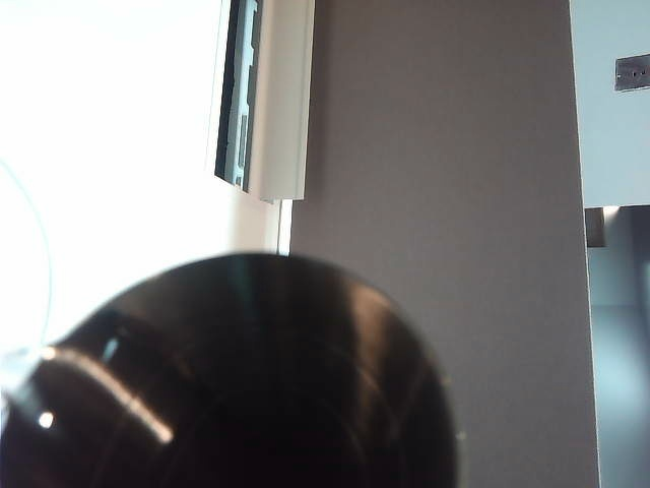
what depth is point x=214, y=28 at
Give it in centimetres. Say it as you would aloud.
forty-eight centimetres

what depth is point x=531, y=237 at
Give it in centimetres. Say it as you would aloud.
forty-six centimetres

what depth is point x=456, y=254 at
Give it in centimetres. Say it as you would aloud.
forty-eight centimetres

what depth is point x=612, y=202 at
Give it in centimetres. Say it as you would aloud.
two hundred one centimetres

what depth is point x=367, y=71 at
Give it in centimetres. Say it as you would aloud.
fifty-seven centimetres

